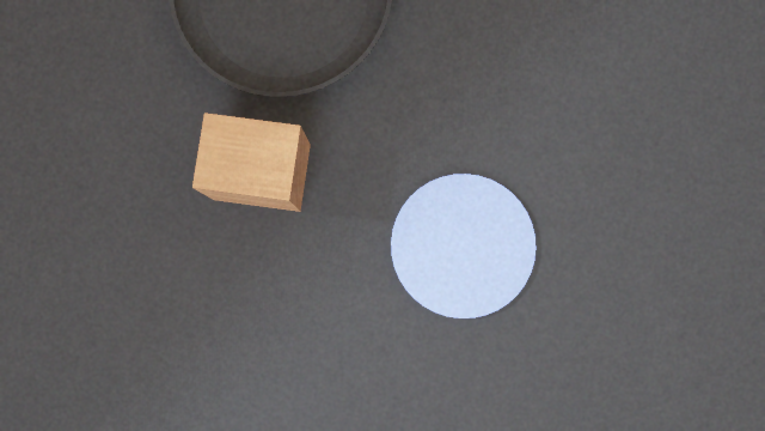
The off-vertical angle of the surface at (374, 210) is 90°.
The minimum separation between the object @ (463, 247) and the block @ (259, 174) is 6.3 cm.
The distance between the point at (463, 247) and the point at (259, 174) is 14.3 cm.
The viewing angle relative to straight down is 6°.
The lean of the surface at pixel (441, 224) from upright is 90°.
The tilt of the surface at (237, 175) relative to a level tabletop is 0°.
